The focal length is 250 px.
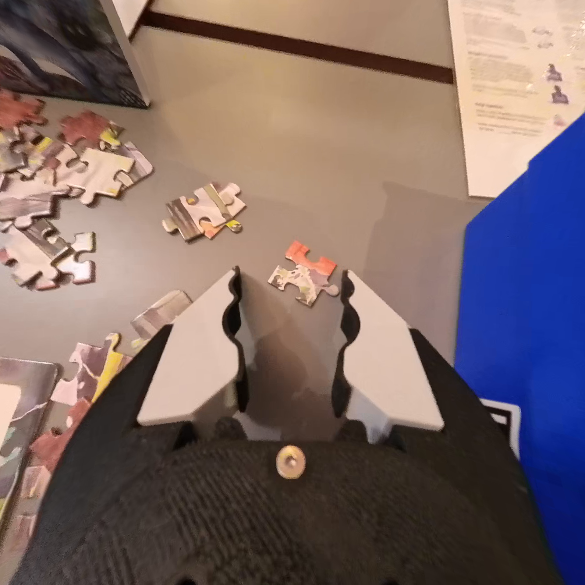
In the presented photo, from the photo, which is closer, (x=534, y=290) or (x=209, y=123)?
(x=534, y=290)

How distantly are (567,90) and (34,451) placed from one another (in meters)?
0.451

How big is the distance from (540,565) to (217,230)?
0.173 metres

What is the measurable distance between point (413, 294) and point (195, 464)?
148mm

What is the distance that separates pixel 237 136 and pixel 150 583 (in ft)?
0.715

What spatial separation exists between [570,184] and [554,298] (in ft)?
0.150

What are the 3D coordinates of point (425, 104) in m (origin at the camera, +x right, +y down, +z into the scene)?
(0.109, -0.154, 0.201)

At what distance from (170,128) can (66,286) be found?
5.17 inches

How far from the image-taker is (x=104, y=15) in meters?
0.140

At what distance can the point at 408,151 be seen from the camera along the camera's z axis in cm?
18.7

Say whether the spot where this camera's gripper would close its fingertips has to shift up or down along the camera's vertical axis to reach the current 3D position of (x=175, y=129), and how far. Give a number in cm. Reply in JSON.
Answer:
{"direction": "up", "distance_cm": 10.6}

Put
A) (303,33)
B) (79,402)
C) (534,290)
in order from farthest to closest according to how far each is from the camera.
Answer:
(303,33)
(79,402)
(534,290)

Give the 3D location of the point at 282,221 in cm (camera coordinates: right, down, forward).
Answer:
(-0.7, -4.8, 16.6)

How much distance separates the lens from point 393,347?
8.2cm

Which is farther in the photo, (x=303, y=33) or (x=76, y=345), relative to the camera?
(x=303, y=33)

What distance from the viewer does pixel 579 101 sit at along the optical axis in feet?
0.677

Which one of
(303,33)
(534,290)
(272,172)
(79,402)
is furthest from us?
(303,33)

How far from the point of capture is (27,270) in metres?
0.146

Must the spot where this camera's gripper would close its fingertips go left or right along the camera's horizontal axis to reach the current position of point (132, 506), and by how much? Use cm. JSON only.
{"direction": "left", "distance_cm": 2.9}

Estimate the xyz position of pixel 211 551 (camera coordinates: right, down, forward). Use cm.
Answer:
(-1.3, 4.1, 3.9)

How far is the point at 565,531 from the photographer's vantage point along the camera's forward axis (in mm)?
72

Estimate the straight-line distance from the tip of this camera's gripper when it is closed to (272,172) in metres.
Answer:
0.077

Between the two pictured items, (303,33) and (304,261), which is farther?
(303,33)

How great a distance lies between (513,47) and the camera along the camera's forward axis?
0.221 meters

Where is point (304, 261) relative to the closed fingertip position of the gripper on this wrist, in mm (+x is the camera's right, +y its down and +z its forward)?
(8, -6, 6)

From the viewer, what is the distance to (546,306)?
9.5 centimetres

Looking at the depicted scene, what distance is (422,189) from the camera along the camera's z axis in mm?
179
